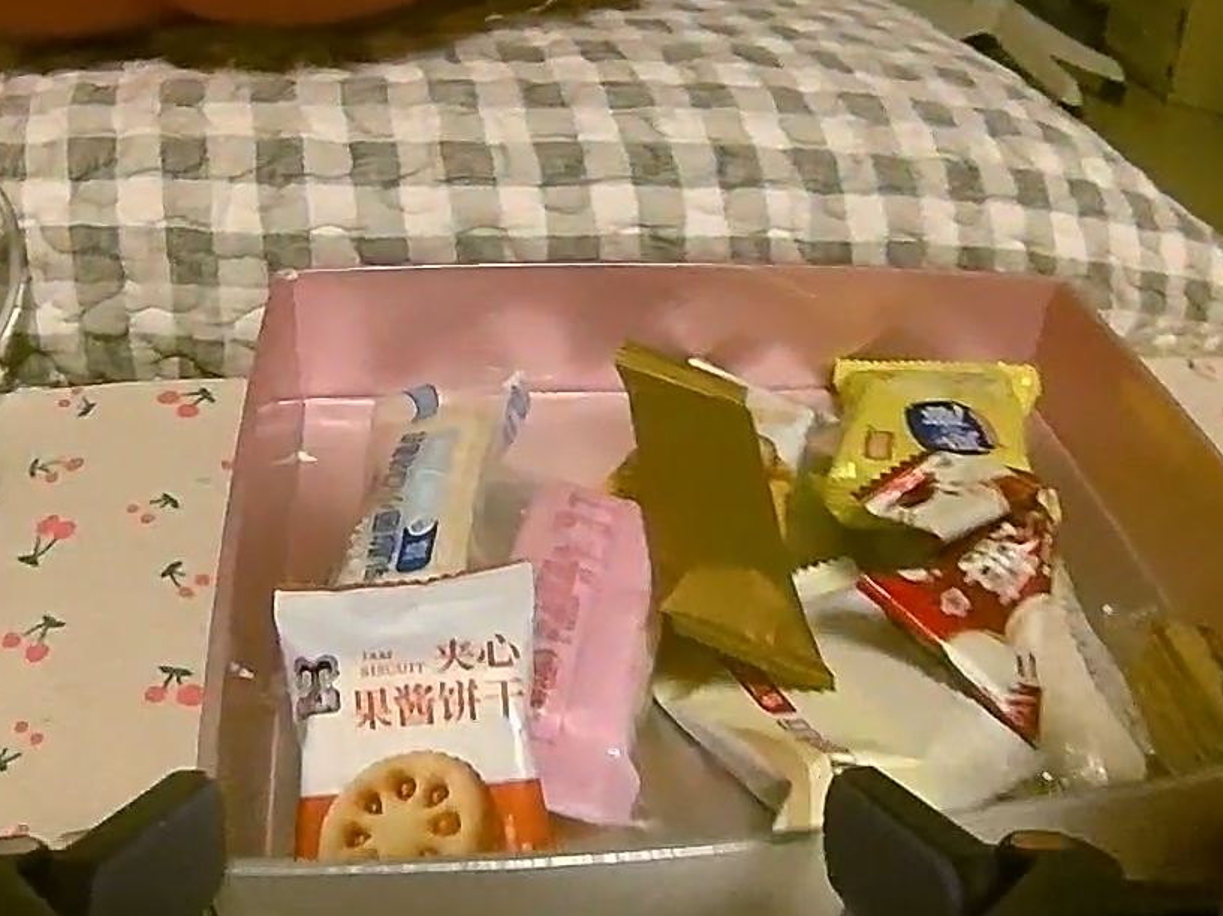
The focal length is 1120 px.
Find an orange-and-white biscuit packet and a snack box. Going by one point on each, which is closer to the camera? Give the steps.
Orange-and-white biscuit packet: pixel (412, 681), depth ~ 19.9 cm
Snack box: pixel (686, 891), depth ~ 17.5 cm
Compare the depths: 17.5 < 19.9
Closer to the camera: snack box
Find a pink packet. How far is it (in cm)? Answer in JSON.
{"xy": [587, 545], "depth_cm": 24.4}
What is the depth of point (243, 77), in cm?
35.2
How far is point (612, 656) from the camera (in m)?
0.22
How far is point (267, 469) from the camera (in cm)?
26.1
